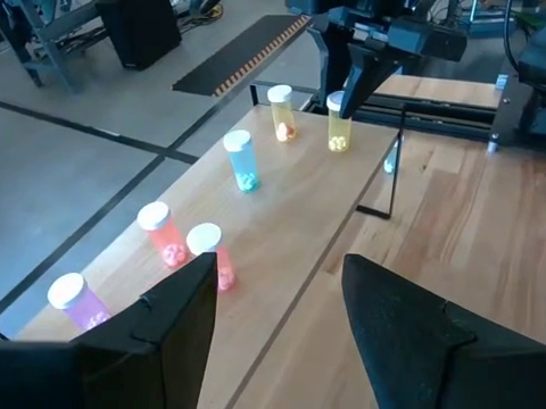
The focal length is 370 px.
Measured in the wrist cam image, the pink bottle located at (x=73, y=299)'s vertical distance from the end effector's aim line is 9.2cm down.
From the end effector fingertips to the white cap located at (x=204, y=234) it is 17.0cm.
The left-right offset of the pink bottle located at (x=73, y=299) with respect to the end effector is 13.6cm to the left.
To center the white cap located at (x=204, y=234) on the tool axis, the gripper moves 4.7cm to the left and 5.7cm down.
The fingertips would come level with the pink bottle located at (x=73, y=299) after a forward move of 12.0cm.
